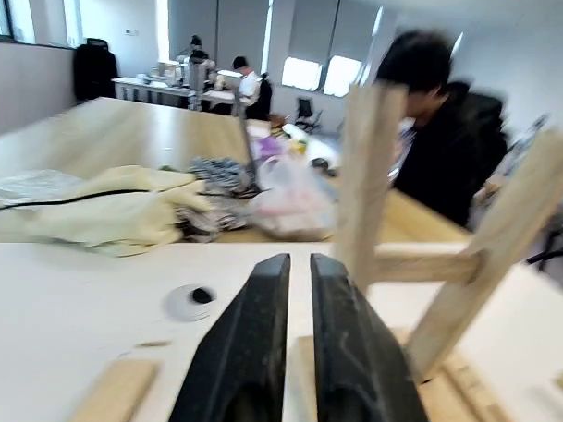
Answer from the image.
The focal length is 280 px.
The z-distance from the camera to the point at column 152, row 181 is 432 mm.
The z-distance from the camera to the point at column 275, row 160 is 553 mm.
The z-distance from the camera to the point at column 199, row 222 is 458 mm.
